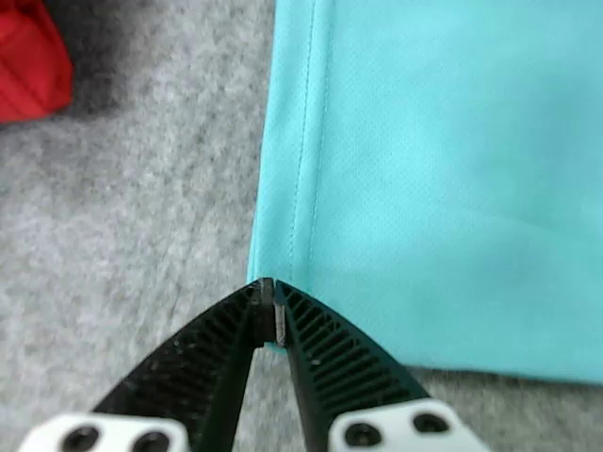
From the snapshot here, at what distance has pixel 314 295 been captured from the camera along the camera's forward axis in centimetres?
13.8

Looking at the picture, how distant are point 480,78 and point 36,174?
154 millimetres

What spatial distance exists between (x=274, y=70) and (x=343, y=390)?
0.338 ft

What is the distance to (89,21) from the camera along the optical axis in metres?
0.149

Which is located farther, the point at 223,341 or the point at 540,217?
the point at 540,217

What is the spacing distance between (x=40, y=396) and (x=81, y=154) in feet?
0.278

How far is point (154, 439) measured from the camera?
72 mm

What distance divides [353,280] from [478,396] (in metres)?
0.057

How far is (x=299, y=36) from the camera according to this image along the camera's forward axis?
144mm

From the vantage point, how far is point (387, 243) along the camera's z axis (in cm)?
13.9

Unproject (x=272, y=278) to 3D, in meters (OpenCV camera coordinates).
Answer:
(-0.006, 0.018, 0.137)

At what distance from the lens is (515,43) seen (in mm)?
141

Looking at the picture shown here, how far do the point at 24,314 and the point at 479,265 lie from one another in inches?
6.07

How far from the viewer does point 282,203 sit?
0.139 m

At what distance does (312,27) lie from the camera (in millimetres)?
143

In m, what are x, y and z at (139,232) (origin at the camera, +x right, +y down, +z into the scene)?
(-0.052, 0.003, 0.147)

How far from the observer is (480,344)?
0.136 meters

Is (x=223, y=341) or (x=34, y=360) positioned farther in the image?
(x=34, y=360)

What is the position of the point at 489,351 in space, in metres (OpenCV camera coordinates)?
(0.063, 0.041, 0.136)

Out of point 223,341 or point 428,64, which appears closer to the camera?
point 223,341

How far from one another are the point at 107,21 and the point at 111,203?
64 mm
